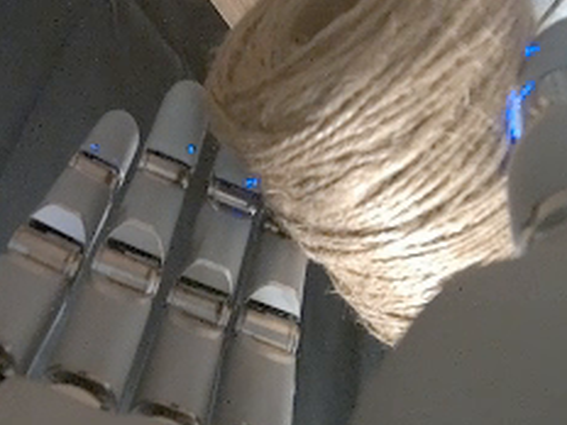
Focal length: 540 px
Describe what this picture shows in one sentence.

A grey robotic hand with small blue lights is at a roll of tan twine, with dark fabric in the background.

Report the depth value at the point at 350,138. Use inches.

4.4 in.

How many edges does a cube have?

Twelve edges

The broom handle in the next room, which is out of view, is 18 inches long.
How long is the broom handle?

The broom handle is 18 inches long.

Is the point at 28,203 nearer the camera than the spool near 384,103, or is it the reverse?

The spool near 384,103.

From the spool near 384,103, how far is the point at 133,91, in inches?

17.8 in.

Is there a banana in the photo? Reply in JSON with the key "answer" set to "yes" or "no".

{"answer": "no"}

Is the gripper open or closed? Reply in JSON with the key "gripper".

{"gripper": "open"}

